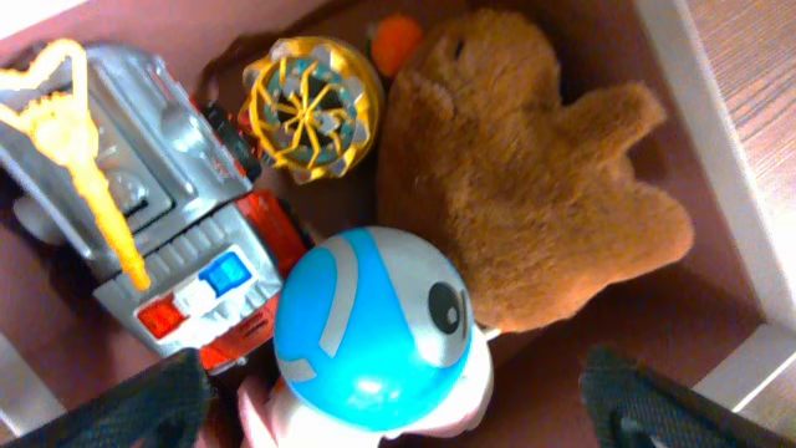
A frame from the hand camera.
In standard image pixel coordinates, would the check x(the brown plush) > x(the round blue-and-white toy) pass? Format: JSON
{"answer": "yes"}
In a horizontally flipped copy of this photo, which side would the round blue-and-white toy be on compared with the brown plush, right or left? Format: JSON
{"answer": "right"}
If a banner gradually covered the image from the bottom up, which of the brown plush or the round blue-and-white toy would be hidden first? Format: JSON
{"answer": "the round blue-and-white toy"}
